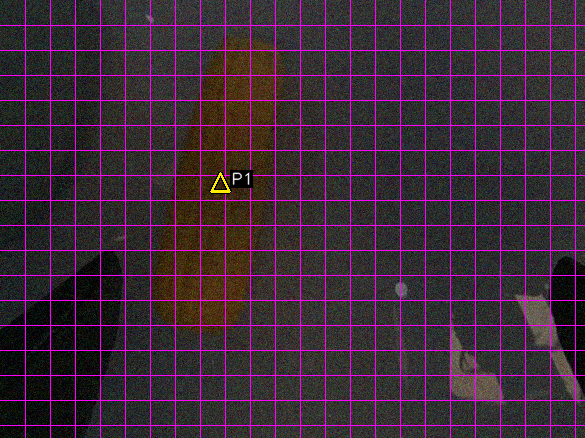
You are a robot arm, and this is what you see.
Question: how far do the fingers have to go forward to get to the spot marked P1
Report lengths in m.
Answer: Around 0.138 m to go.

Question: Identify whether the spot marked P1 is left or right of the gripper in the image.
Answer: Confirmed: left.

